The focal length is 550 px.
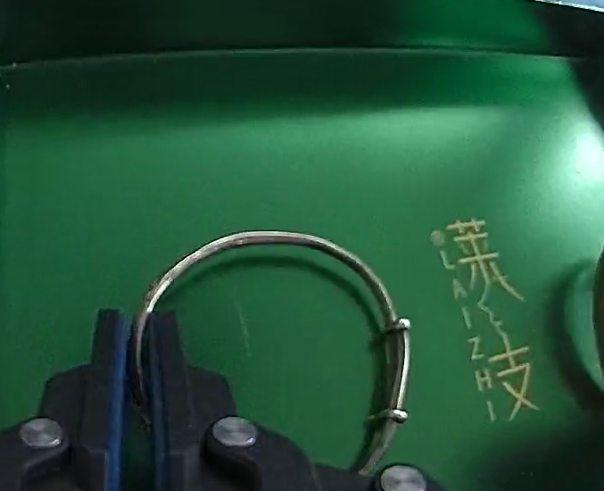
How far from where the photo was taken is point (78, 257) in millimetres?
133

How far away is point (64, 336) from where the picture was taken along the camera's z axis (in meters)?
0.12

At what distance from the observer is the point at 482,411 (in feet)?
0.47

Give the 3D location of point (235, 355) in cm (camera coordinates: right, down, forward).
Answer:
(-1.5, 2.7, 13.3)

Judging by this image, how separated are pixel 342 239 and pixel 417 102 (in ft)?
0.21

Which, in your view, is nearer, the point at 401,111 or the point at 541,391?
the point at 541,391

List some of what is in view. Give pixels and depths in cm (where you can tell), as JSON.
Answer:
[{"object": "green tray", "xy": [3, 151], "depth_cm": 13.9}, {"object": "thin silver bangle", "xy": [287, 245]}]

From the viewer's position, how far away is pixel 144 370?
0.11 m

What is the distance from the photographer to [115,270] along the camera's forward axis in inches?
5.30

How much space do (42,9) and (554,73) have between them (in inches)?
8.36

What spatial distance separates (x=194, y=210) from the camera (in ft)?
0.49

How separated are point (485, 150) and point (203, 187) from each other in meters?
0.10

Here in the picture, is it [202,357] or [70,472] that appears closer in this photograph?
[70,472]

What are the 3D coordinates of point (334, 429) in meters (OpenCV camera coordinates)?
(0.010, 0.045, 0.131)

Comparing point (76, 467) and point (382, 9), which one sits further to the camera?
point (382, 9)

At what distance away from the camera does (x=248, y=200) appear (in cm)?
15.4

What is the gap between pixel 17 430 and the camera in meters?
0.07

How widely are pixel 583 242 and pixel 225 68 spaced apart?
0.14 metres
